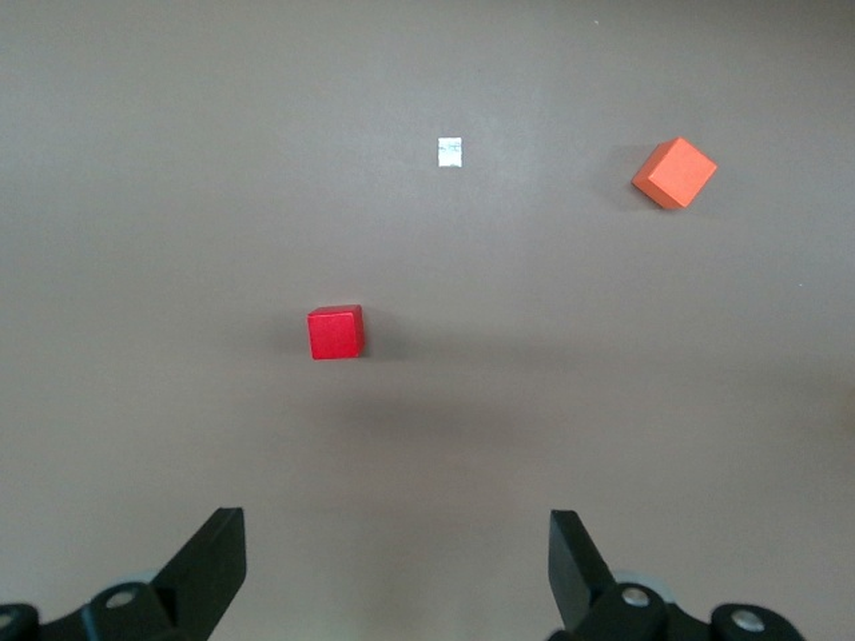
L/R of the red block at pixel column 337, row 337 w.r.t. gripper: left
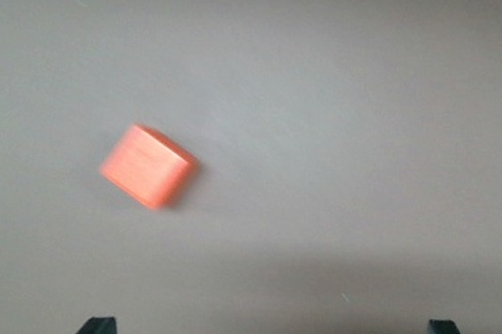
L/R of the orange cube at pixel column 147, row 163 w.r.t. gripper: left
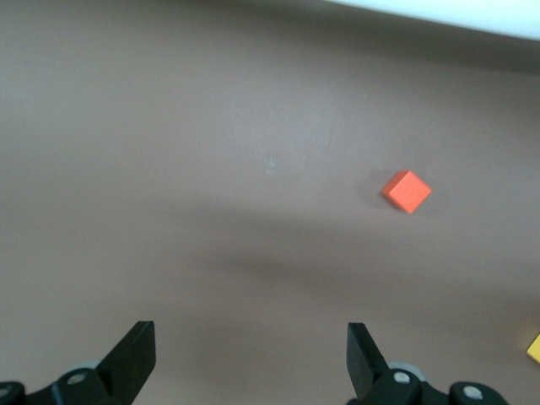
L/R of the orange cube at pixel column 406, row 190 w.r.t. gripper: right
